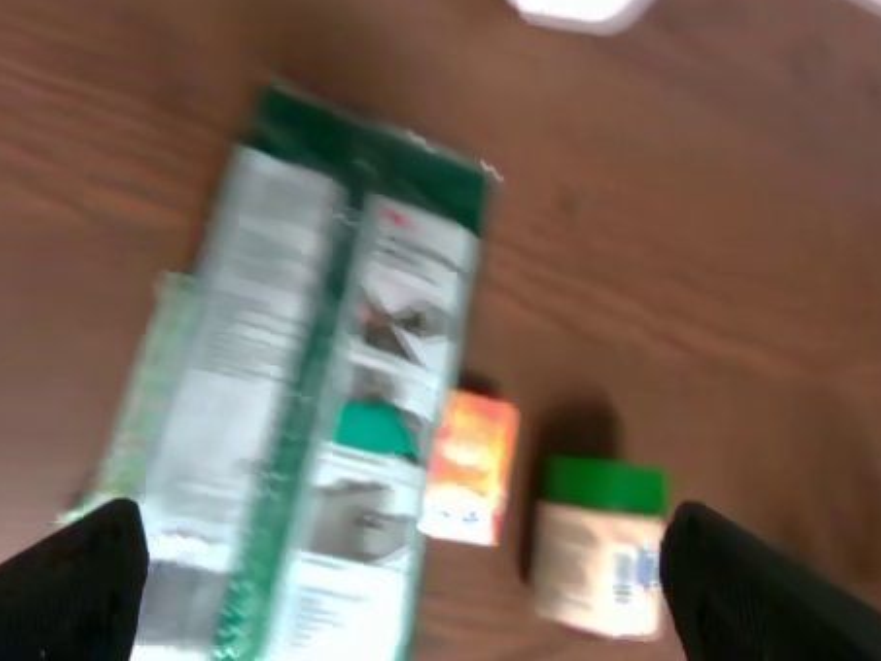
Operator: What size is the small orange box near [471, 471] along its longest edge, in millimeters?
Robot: Around 73 millimeters
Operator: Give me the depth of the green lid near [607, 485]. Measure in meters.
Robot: Around 0.32 meters
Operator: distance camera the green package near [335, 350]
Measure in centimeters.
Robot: Around 30 centimeters
